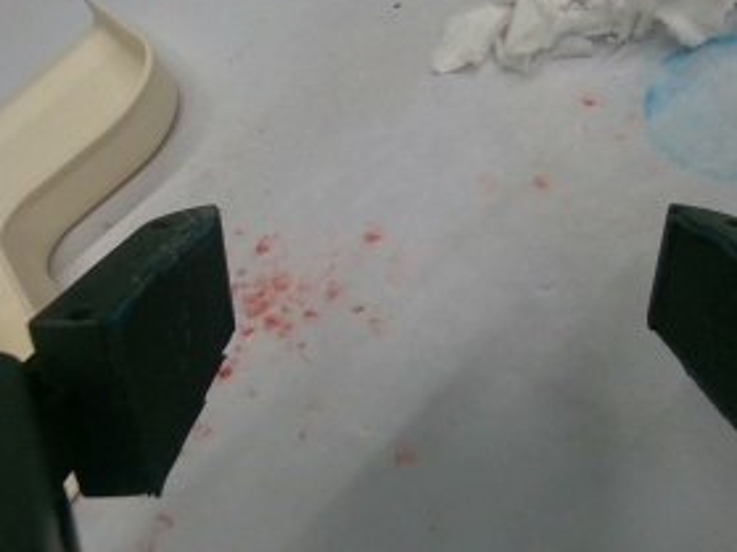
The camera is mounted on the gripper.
> Does the camera see the scraps @ (630,1) from a shorter distance than the point at (355,307)? (Y/N)
N.
> Does the camera see the point at (437,106) from a shorter distance than the point at (519,447)? (Y/N)
N.
> Does the camera see the point at (228,482) from a shorter distance than the point at (730,278)? (Y/N)
N.
> Estimate how far from the lens the point at (373,534) is. [inches] Number only.
4.5
> Tell me the distance from the viewpoint to the point at (664,209). [inches] Number only.
5.0
